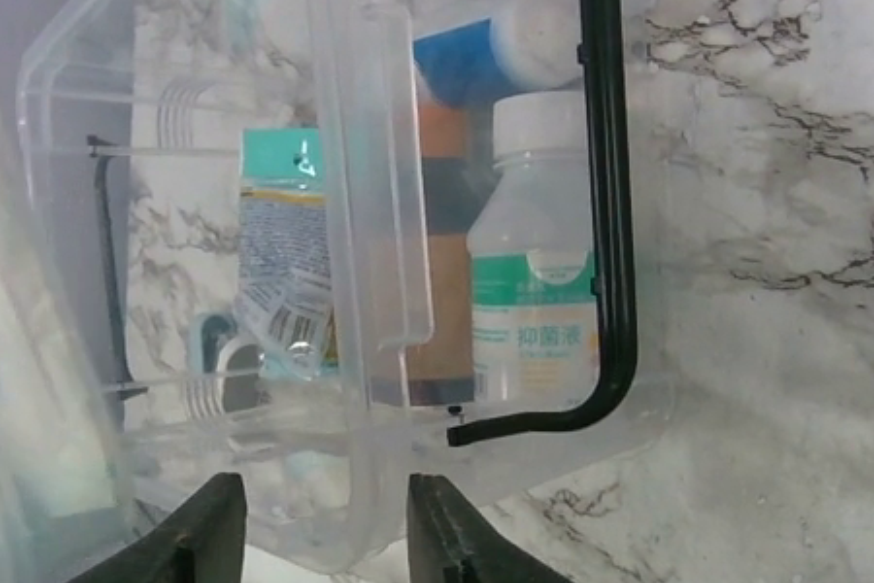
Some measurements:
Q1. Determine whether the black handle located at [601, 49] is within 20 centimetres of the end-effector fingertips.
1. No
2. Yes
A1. 2

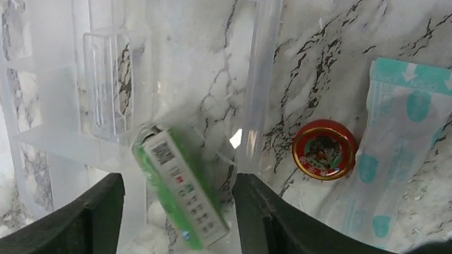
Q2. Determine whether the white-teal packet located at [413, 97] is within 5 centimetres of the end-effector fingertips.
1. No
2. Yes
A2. 1

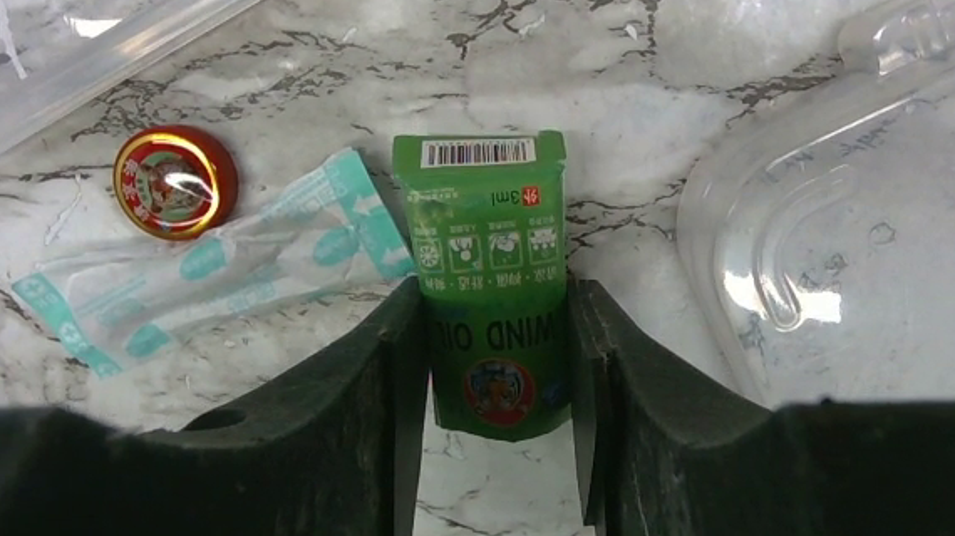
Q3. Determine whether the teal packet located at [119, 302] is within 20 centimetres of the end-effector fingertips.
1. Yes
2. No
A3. 1

